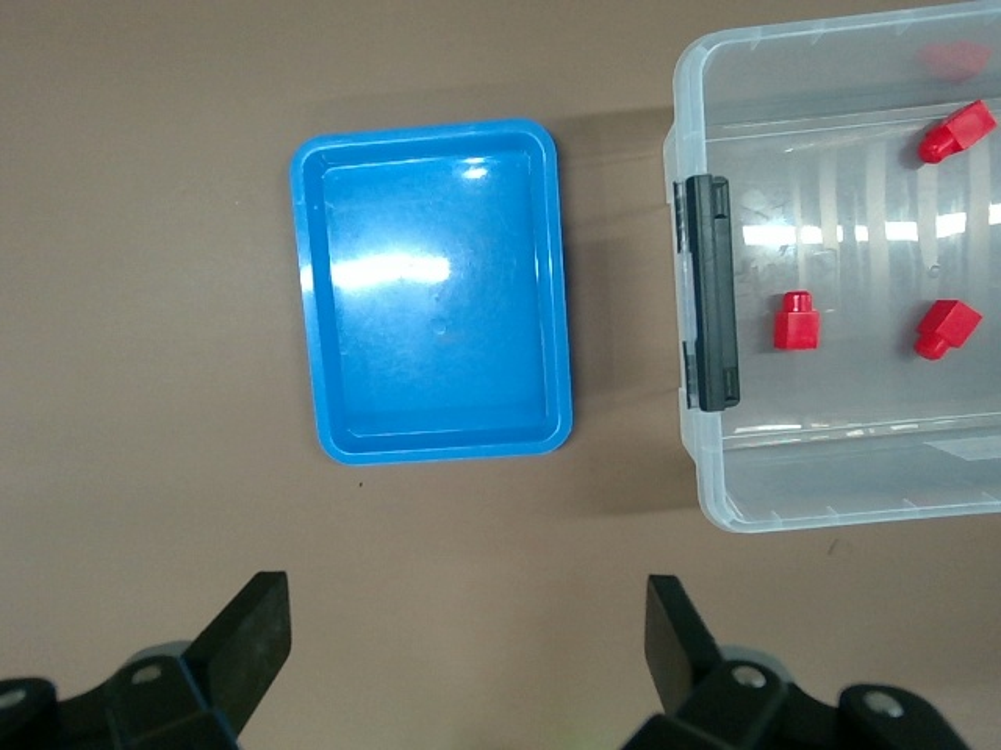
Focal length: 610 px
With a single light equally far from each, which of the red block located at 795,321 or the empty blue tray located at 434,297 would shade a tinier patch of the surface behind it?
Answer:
the red block
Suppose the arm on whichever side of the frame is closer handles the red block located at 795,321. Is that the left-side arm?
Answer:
no
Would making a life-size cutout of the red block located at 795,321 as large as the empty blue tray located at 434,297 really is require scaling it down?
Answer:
no
